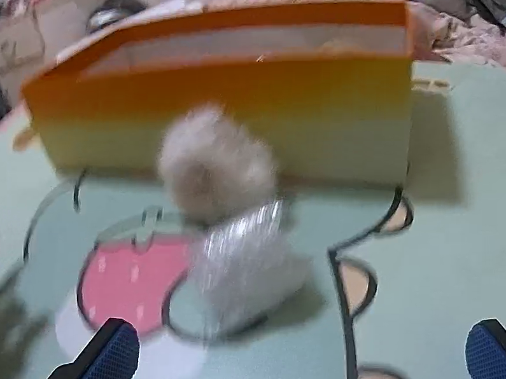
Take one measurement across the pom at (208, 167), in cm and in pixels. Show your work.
Physical size ≈ 4.9 cm
Opposite edges: (165, 189), (262, 140)
Apparent size = sqrt((262 - 165)^2 + (189 - 140)^2) = 109 px
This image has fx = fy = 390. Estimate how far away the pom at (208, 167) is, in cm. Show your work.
Distance = focal length * physical size / apparent size = 390 * 4.9 / 109 = 17.5 cm
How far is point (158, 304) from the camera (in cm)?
15.2
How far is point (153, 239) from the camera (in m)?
0.18
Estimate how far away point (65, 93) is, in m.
0.19
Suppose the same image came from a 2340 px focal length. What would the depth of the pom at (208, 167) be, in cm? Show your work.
Distance = focal length * physical size / apparent size = 2340 * 4.9 / 109 = 105.2 cm
